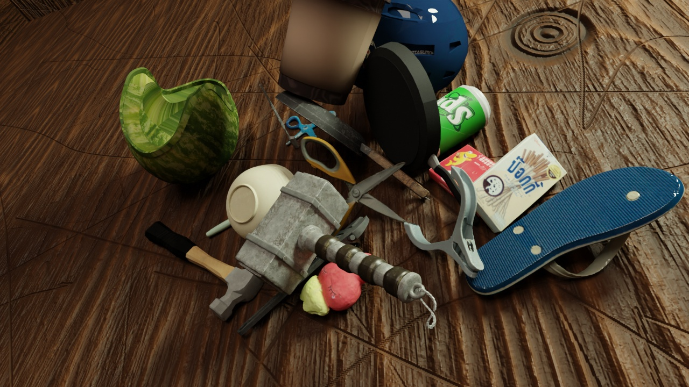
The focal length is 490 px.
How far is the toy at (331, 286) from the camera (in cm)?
75.5
